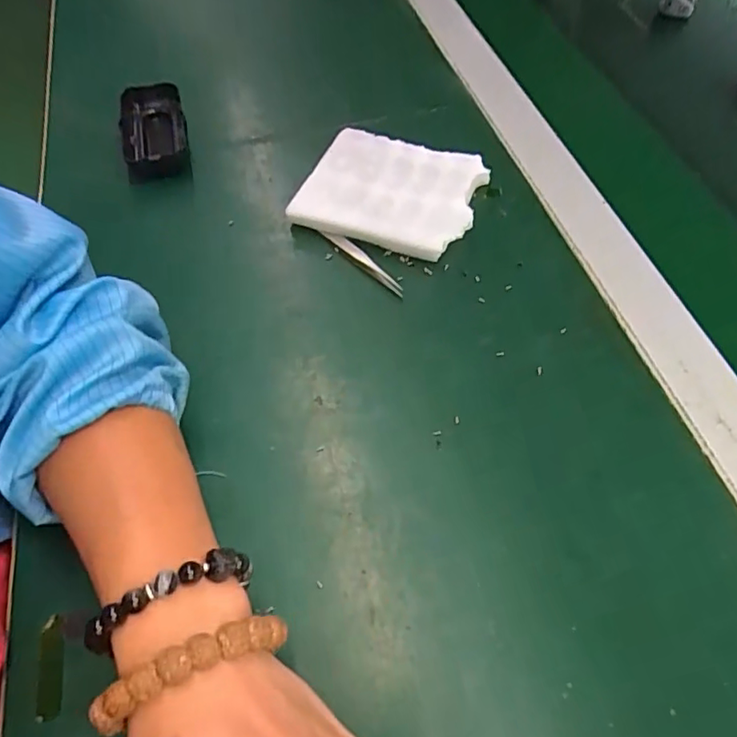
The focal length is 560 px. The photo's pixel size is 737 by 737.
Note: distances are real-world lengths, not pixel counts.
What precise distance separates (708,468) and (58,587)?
0.37 m

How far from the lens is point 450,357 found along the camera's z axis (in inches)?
15.00

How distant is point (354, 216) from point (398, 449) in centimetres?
18.5

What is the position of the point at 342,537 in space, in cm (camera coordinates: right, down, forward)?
(-1.4, 9.4, 31.3)

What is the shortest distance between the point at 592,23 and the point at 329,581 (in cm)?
104.7

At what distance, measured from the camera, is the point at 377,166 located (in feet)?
1.49

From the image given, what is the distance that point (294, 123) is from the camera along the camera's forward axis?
826mm

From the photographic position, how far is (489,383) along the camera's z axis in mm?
367

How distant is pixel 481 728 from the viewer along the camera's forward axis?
265mm

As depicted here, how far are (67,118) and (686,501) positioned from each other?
0.60 m

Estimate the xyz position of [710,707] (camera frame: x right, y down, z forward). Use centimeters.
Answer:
(16.1, 15.9, 26.5)

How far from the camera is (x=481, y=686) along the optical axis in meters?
0.27

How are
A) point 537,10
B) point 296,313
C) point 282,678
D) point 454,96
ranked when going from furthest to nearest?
point 537,10, point 454,96, point 296,313, point 282,678

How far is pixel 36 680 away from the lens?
280mm

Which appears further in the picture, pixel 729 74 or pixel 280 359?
pixel 729 74

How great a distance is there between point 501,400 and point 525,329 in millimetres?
61

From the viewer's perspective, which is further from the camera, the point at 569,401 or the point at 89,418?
the point at 569,401

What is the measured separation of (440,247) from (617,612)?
26.1cm

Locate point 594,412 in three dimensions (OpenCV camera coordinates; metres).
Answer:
(0.140, 0.027, 0.349)

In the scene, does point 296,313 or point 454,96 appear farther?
point 454,96

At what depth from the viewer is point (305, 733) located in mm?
210

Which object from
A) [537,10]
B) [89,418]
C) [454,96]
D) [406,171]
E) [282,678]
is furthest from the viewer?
[537,10]

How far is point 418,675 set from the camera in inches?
10.85
